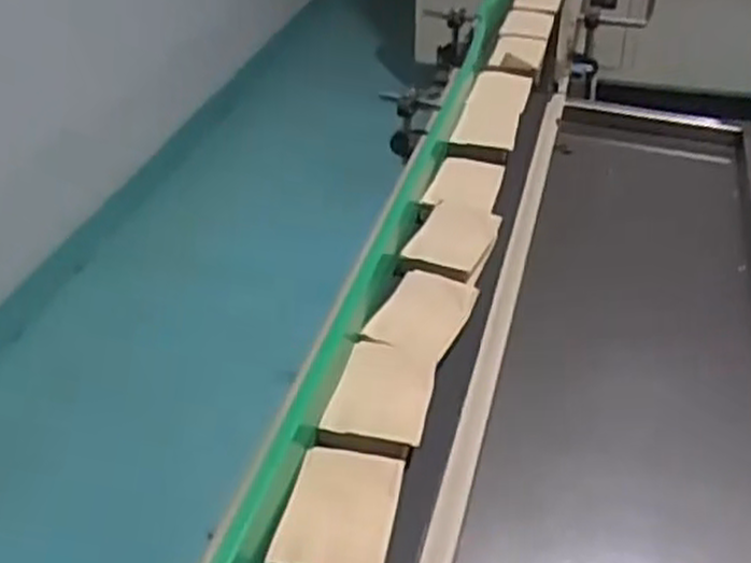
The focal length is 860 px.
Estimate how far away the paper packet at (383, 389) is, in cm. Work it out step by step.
Edge pixels: (389, 346), (363, 447)
Actual size ≈ 8.5 cm
Apparent size = √((389 - 363)² + (447 - 346)²) = 104 px
Distance = focal length · actual size / apparent size = 860 · 8.5 / 104 = 70.3 cm
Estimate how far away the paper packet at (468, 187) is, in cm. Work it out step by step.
Edge pixels: (427, 187), (501, 187)
Actual size ≈ 8.4 cm
Apparent size = 501 - 427 = 74 px
Distance = focal length · actual size / apparent size = 860 · 8.4 / 74 = 97.6 cm
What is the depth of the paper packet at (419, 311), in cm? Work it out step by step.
Edge pixels: (362, 334), (477, 291)
Actual size ≈ 11.2 cm
Apparent size = √((477 - 362)² + (334 - 291)²) = 123 px
Distance = focal length · actual size / apparent size = 860 · 11.2 / 123 = 78.3 cm
